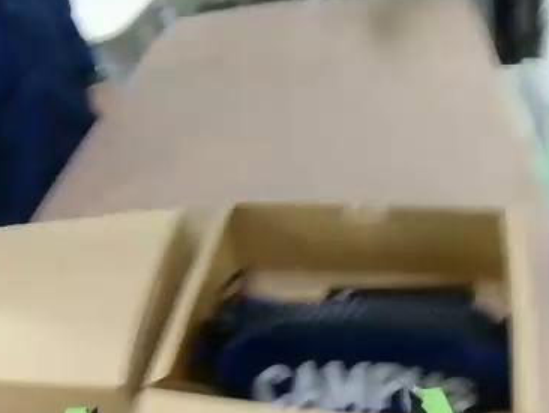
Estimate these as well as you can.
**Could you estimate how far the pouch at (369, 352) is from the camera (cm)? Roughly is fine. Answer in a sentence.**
It's 34 centimetres away.

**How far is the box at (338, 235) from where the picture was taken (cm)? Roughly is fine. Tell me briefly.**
Close to 46 centimetres.

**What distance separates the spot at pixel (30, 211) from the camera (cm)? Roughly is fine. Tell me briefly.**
74 centimetres or so.

